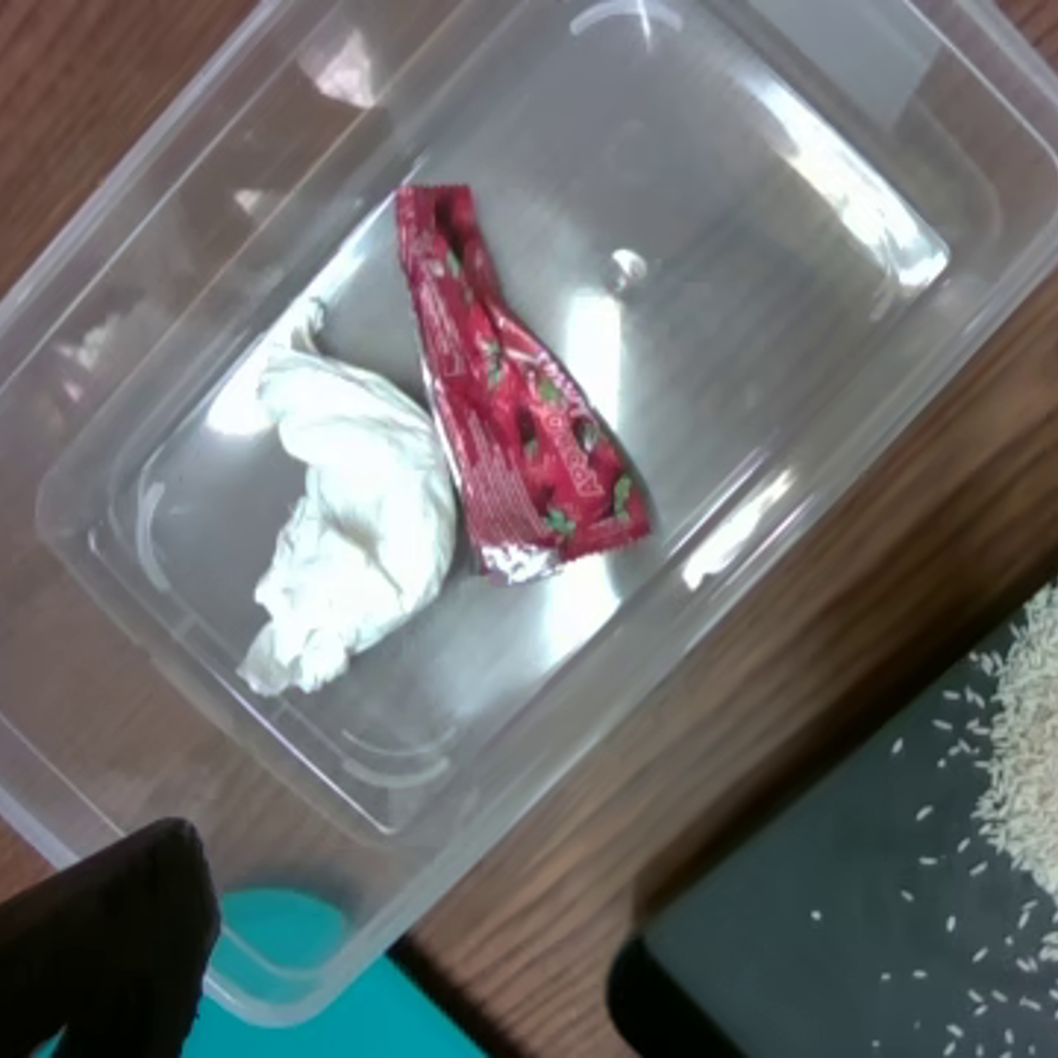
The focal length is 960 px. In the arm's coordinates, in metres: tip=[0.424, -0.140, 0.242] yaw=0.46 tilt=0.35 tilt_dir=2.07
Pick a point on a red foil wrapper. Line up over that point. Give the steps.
Red foil wrapper: at (548, 480)
Going straight down, the gripper lands at: (673, 616)
Gap right in the picture ~ -0.042 m
Gap up in the picture ~ 0.033 m
Picture right, in the arm's axes = (cos(yaw), sin(yaw)) = (cos(0.46), sin(0.46)) = (0.896, 0.444)
Picture up, in the arm's axes = (-sin(yaw), cos(yaw)) = (-0.444, 0.896)
Move = gap right * picture right + gap up * picture up = -0.042 * (0.896, 0.444) + 0.033 * (-0.444, 0.896) = (-0.052, 0.011) m
Goal = tip + move = (0.424, -0.140) + (-0.052, 0.011) = (0.372, -0.129) m
Length of the move = sqrt((-0.052)**2 + 0.011**2) = 0.053 m
Lined up before moving (within 0.02 m)? 0.053 >= 0.02, so no
